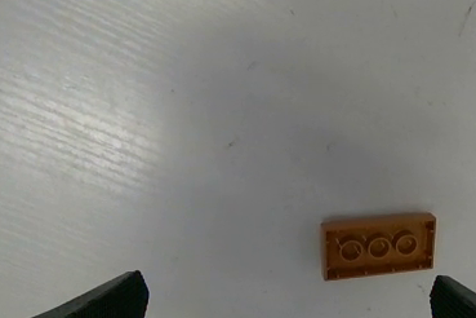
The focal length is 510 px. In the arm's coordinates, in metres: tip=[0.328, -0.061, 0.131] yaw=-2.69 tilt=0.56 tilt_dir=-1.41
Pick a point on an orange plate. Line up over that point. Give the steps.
Orange plate: at (378, 244)
Spot straight below the gripper: (254, 176)
Error right in the image ~ 0.068 m
Error up in the image ~ -0.040 m
Image right, in the arm's axes = (cos(yaw), sin(yaw)) = (cos(-2.69), sin(-2.69)) = (-0.900, -0.436)
Image up, in the arm's axes = (-sin(yaw), cos(yaw)) = (0.436, -0.900)
Move = error right * image right + error up * image up = 0.068 * (-0.900, -0.436) + (-0.040) * (0.436, -0.900) = (-0.079, 0.006) m
Goal = tip + move = (0.328, -0.061) + (-0.079, 0.006) = (0.249, -0.055) m
Length of the move = sqrt((-0.079)**2 + 0.006**2) = 0.079 m
Lined up before the move (within 0.02 m)? 0.079 >= 0.02, so no
